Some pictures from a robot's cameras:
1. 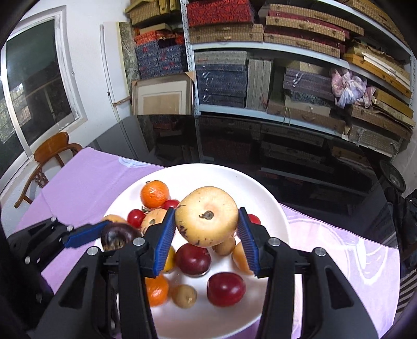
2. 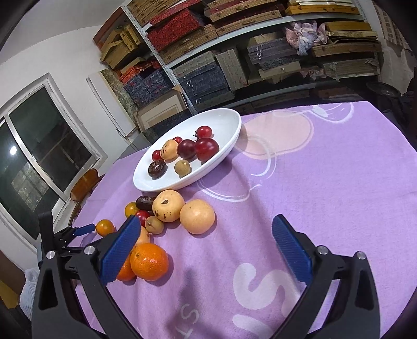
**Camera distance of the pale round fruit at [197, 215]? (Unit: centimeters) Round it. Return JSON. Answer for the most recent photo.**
{"answer_cm": 18}

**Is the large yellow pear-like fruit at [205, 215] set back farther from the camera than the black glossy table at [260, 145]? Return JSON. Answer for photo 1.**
{"answer": false}

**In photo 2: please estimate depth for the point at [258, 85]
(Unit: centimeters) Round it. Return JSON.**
{"answer_cm": 117}

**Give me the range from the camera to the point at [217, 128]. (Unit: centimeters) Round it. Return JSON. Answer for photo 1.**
{"answer_cm": 44}

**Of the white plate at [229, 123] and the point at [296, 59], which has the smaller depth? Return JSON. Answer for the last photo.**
{"answer": "white plate at [229, 123]"}

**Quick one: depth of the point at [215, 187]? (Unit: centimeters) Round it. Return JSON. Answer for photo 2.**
{"answer_cm": 23}

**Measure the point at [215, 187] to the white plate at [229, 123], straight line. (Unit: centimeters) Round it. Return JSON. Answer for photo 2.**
{"answer_cm": 16}

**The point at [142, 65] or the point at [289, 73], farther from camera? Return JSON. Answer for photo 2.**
{"answer": "point at [142, 65]"}

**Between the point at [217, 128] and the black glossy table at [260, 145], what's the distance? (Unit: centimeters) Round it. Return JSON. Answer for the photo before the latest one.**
{"answer_cm": 14}

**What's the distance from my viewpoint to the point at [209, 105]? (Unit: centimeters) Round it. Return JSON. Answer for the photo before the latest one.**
{"answer_cm": 125}

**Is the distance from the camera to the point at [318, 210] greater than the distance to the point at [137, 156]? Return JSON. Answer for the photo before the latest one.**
{"answer": false}

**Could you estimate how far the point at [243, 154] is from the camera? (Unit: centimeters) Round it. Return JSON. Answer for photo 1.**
{"answer_cm": 35}

